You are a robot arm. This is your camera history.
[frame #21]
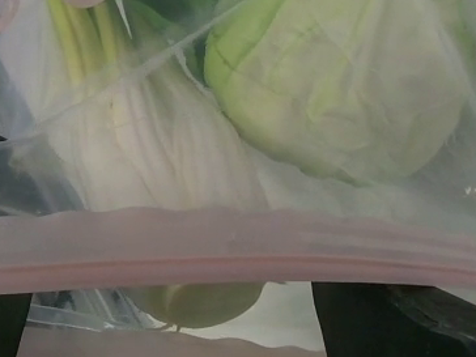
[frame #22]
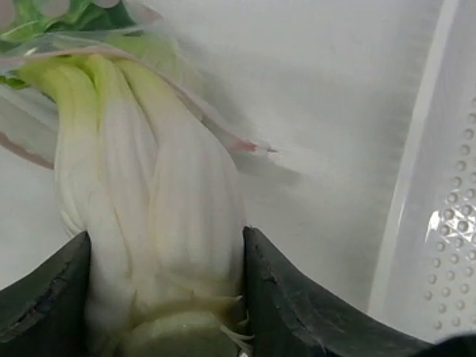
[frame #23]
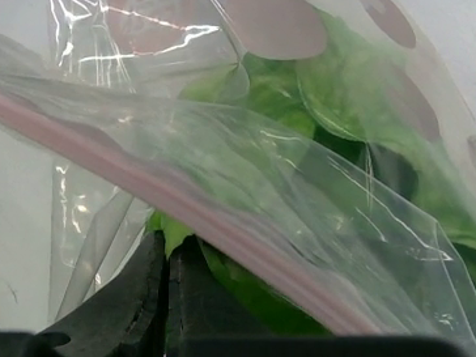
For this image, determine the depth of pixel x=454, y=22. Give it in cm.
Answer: 28.0 centimeters.
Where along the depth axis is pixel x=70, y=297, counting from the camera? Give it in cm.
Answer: 29.3 centimeters.
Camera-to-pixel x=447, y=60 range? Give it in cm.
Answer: 27.3 centimeters.
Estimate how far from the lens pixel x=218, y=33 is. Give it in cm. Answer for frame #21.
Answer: 18.7 centimeters.
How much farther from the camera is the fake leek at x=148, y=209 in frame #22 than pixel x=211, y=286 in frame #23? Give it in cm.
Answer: 3.3 centimeters.
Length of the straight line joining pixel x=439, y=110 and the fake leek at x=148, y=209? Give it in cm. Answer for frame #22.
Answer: 28.2 centimeters.
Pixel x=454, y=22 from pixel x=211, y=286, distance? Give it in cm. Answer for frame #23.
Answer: 23.9 centimeters.
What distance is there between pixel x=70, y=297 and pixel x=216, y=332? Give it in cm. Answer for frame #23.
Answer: 24.0 centimeters.
